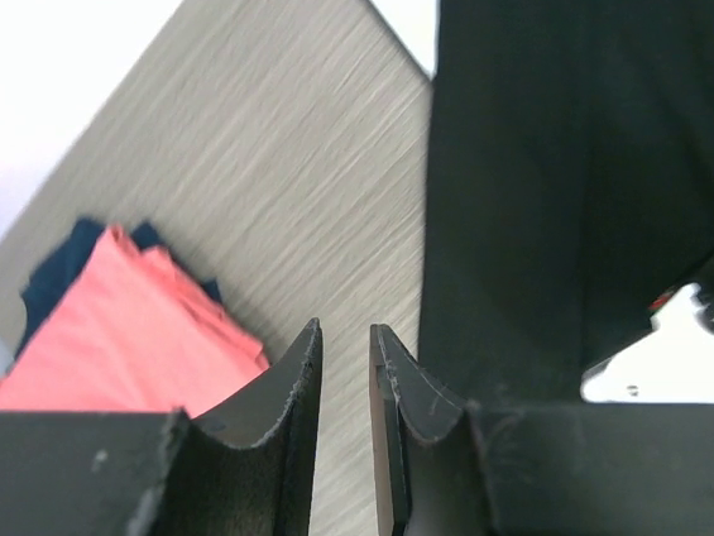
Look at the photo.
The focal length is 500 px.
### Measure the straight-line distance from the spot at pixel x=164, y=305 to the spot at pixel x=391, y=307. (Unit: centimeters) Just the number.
18.5

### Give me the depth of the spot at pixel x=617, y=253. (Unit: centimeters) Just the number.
34.7

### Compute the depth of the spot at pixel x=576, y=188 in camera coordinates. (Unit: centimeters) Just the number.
34.7

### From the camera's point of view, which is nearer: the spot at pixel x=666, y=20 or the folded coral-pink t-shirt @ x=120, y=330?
spot at pixel x=666, y=20

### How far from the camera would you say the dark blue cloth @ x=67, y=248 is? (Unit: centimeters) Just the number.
46.1

